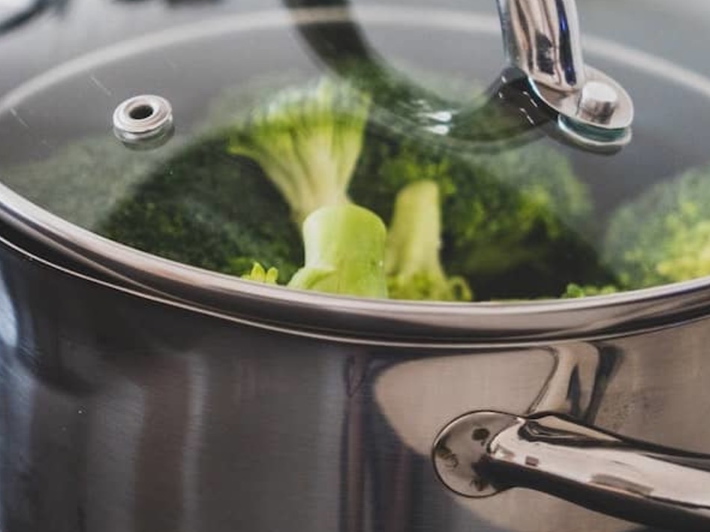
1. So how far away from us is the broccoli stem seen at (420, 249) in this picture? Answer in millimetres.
458 mm
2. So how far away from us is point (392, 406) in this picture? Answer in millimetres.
384 mm
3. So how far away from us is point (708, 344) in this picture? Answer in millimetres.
389 mm
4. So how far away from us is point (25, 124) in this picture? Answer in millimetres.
449 mm
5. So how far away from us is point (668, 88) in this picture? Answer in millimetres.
462 mm
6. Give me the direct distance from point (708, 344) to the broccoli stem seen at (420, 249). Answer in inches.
3.2 in
